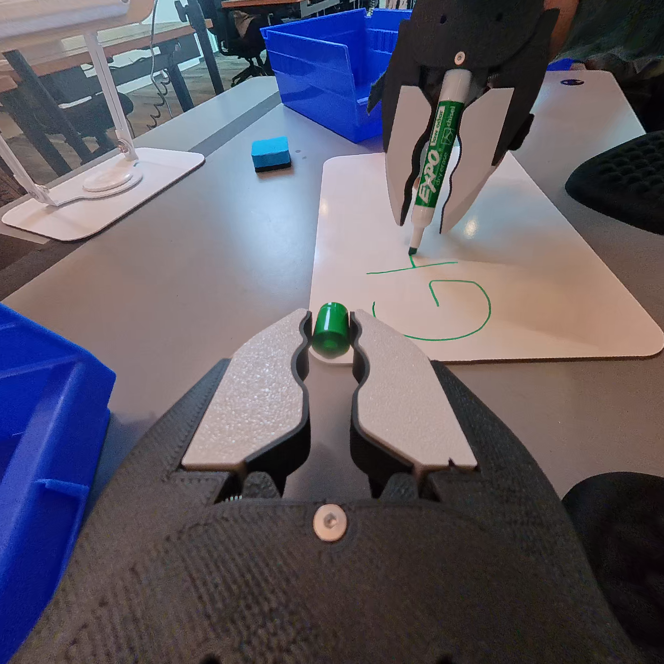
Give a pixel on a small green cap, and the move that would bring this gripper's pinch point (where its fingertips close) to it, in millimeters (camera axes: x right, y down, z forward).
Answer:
(330, 332), offset (0, 9, -21)

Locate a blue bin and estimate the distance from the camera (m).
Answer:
[323, 68], 0.375 m

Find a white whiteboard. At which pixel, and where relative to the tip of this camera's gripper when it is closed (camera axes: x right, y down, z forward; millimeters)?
(538,287), offset (156, -24, 65)

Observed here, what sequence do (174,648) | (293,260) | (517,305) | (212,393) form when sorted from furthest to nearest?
(293,260) > (517,305) > (212,393) > (174,648)

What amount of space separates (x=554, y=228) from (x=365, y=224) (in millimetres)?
170

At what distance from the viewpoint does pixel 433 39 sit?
0.17m

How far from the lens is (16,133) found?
2498 millimetres

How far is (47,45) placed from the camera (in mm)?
1293

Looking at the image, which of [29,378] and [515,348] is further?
[515,348]

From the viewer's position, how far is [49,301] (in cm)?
25.0

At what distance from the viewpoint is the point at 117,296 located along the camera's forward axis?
247 millimetres

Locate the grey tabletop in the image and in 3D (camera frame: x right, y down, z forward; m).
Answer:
[201, 273], at (-0.120, -0.054, 0.256)

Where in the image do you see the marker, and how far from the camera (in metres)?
(436,158), 0.198 metres

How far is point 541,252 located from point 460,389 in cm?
21.8

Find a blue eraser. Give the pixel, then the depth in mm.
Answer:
(271,152), 360 mm

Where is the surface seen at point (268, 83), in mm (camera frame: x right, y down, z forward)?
(-150, -585, 657)

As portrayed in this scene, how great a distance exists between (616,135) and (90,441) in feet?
1.98

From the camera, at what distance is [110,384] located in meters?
0.16

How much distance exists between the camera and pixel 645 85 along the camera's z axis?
697 millimetres

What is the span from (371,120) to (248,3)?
3436 mm

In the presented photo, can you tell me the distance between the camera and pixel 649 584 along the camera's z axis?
0.10 m

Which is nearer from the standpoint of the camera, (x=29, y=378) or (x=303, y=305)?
(x=29, y=378)

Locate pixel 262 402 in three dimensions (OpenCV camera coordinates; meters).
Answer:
(-0.020, 0.020, 0.079)
